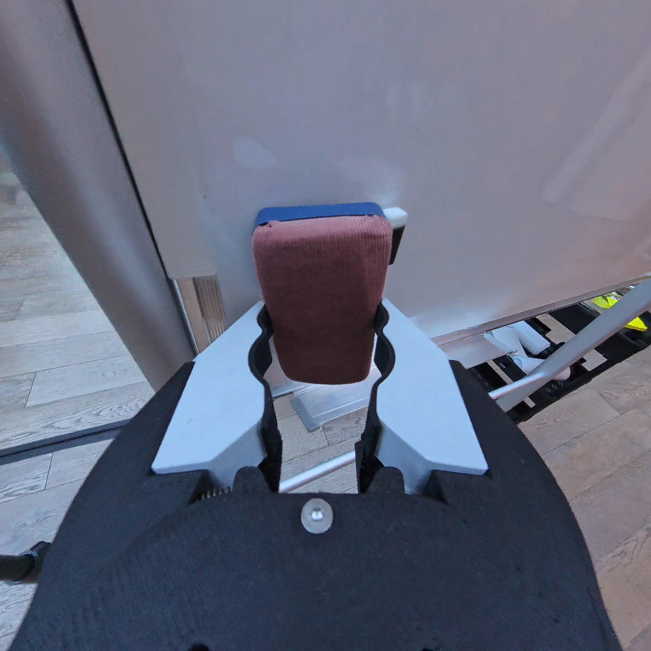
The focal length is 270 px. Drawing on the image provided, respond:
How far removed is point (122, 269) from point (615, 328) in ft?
3.195

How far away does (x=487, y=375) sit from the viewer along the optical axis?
1315 mm

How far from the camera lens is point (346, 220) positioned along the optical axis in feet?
0.344

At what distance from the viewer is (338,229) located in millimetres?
103

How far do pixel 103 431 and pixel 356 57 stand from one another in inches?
52.10

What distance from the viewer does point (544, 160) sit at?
154mm

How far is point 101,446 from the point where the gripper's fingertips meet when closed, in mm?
1225

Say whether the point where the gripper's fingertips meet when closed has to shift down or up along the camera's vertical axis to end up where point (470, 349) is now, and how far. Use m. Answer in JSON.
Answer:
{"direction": "down", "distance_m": 0.040}

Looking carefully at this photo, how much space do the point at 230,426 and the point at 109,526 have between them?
0.028 metres

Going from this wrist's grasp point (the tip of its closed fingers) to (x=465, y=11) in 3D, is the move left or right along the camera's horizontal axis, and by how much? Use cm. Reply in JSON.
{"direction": "right", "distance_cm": 4.6}

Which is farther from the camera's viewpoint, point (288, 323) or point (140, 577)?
point (288, 323)

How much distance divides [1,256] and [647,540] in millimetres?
3253

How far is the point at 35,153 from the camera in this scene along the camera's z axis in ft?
0.228

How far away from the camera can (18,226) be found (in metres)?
1.697

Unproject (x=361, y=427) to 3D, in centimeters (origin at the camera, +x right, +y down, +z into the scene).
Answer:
(15.3, 43.3, 115.6)

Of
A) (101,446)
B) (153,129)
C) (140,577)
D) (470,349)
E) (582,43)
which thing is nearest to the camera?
(140,577)

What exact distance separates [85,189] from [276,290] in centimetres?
6.6

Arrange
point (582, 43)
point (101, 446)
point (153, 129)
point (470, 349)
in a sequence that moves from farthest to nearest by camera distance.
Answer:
point (101, 446) > point (470, 349) > point (582, 43) > point (153, 129)

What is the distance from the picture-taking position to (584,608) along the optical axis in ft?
0.140

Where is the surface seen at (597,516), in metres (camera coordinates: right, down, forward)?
(1.042, 0.733, 1.046)

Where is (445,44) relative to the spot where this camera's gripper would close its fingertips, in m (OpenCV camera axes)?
(0.041, -0.081, -0.060)

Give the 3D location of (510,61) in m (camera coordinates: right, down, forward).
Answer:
(0.072, -0.102, 0.106)

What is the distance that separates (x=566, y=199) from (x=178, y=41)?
0.792 feet

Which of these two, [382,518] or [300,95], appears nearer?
[382,518]

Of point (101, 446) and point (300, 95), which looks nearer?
point (300, 95)

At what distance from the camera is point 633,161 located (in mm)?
190

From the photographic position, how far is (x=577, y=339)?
743 millimetres
